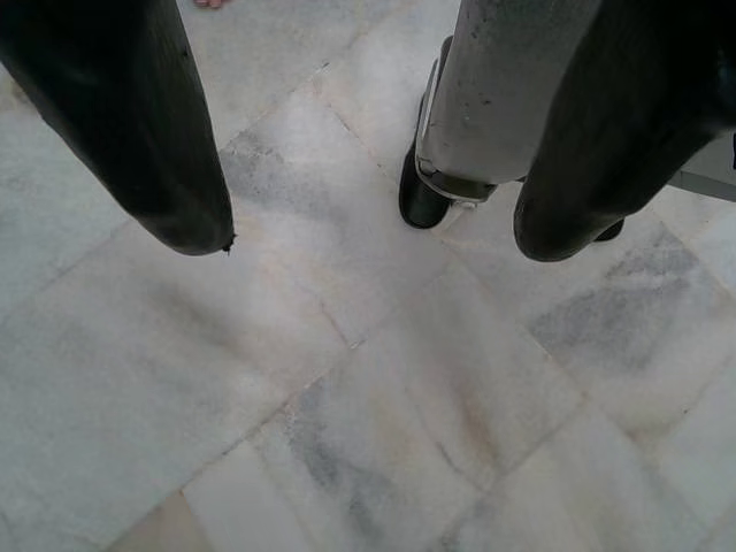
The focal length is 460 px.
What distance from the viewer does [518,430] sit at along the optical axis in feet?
2.08

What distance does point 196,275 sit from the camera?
61.8 cm

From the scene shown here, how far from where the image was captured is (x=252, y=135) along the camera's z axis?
2.007 feet

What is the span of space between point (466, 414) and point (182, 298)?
41.9 centimetres

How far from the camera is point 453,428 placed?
0.63m

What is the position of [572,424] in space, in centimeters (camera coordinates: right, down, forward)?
(28.4, 19.3, 63.8)

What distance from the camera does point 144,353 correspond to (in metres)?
0.62

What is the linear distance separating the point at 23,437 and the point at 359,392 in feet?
1.49

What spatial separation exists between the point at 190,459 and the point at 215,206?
0.62m

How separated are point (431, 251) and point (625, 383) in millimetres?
330

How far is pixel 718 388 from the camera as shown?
647 millimetres

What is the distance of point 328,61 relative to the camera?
0.61m

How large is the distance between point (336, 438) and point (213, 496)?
0.604 ft

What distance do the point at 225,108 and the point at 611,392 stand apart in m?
0.66

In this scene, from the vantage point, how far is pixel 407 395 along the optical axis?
2.063 feet

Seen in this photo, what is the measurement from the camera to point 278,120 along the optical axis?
0.61 m

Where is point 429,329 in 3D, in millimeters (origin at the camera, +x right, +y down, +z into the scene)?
(83, 58, 628)

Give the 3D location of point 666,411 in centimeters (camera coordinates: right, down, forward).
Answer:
(42.1, 17.5, 64.4)
